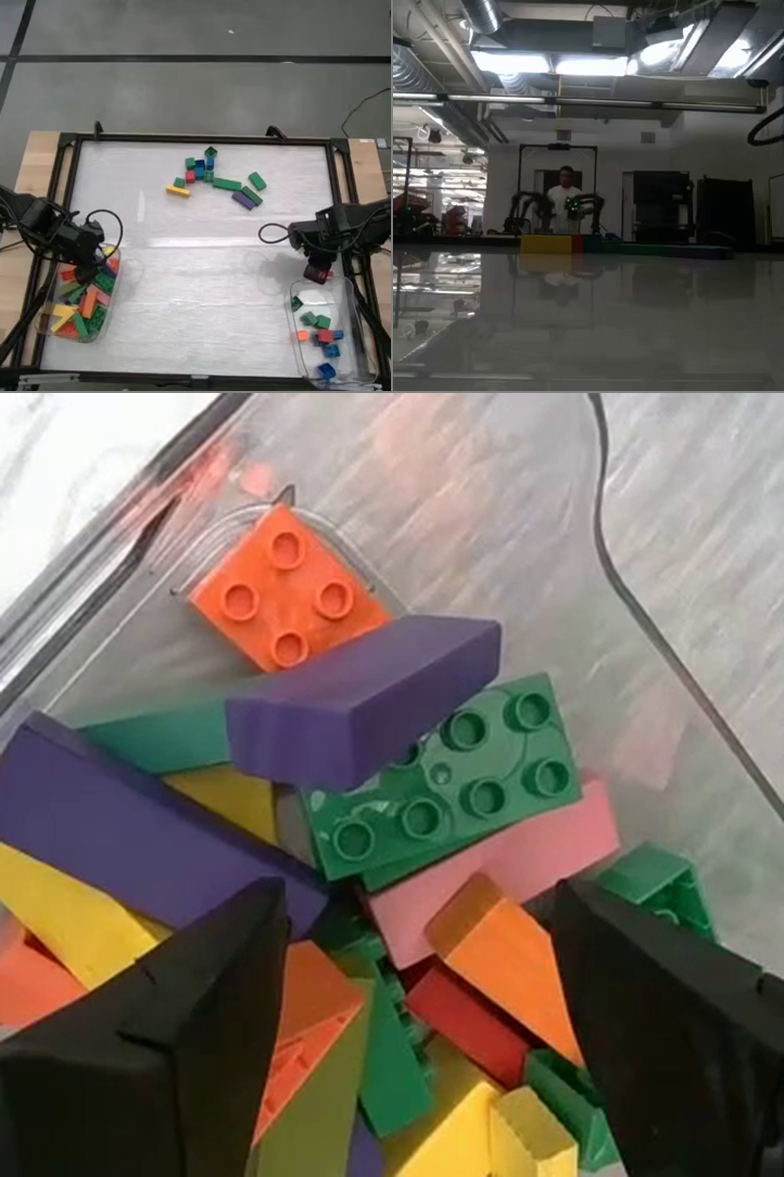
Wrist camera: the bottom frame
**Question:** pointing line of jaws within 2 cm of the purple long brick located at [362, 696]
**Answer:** No

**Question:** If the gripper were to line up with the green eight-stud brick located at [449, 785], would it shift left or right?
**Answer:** right

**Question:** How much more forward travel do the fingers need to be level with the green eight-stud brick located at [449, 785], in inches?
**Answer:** 2.3

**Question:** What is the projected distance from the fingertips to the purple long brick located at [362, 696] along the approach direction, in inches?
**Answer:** 0.7

